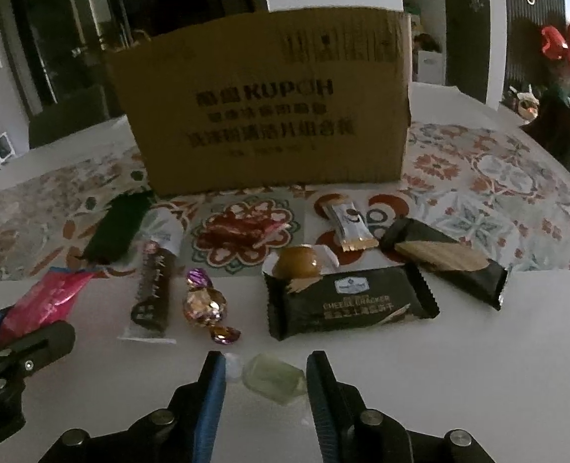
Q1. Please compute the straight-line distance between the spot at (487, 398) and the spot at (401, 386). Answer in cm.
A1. 4.8 centimetres

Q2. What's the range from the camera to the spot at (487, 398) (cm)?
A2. 10.9 centimetres

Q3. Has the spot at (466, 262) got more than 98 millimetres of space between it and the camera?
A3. Yes

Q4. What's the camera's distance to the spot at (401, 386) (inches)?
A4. 4.8 inches

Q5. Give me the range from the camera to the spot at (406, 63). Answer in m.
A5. 0.190 metres

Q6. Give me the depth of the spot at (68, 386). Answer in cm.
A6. 13.2 centimetres

